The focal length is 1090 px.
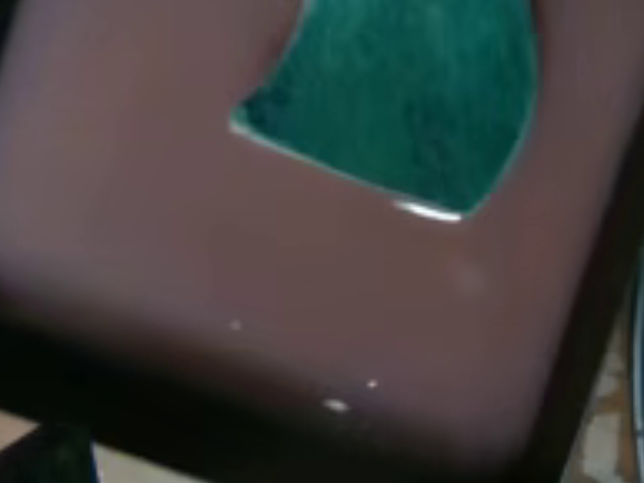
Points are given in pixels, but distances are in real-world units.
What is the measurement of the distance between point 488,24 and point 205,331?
0.12 m

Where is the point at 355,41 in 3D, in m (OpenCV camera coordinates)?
(0.009, -0.050, 0.267)

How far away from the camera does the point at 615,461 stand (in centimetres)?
30.2

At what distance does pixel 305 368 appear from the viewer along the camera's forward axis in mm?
312

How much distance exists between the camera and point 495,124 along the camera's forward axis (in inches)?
10.48

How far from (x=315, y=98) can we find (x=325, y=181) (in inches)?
1.45

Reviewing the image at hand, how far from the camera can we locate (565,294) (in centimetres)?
29.4

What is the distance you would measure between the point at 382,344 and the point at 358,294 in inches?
0.60

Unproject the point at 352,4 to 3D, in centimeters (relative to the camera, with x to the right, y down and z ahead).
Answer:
(0.8, -5.9, 26.7)

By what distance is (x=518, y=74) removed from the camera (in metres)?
0.27

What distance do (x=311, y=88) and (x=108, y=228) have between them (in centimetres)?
7.9

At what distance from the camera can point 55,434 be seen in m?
0.10

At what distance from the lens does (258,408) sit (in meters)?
0.32

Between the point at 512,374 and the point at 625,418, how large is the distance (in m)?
0.03

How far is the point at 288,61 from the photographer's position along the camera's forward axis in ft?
0.90

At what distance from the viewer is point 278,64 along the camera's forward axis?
277 mm

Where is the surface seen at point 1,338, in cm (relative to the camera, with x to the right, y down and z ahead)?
(-8.6, 2.5, 32.2)

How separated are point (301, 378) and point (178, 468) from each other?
0.05 metres
